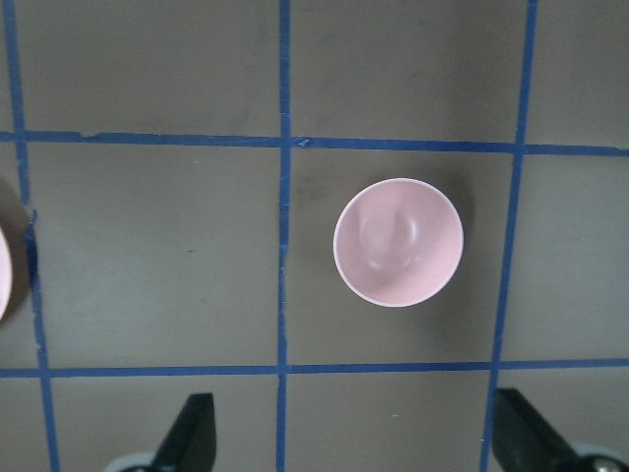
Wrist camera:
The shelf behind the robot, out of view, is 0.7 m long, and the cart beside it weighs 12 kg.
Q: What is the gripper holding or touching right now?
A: The gripper isn't holding anything.
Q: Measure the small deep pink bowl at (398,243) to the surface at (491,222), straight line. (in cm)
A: 10.0 centimeters.
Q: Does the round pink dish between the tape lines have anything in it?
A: No, it's empty
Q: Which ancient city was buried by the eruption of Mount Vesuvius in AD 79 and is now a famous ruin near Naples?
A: The city was Pompeii.
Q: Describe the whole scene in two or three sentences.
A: A pink bowl sits on a grey surface that is divided into a grid by strips of blue tape. Part of another round pink object shows at the left edge. Dark gripper fingers are visible at the bottom of the view.
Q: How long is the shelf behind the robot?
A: 0.7 m
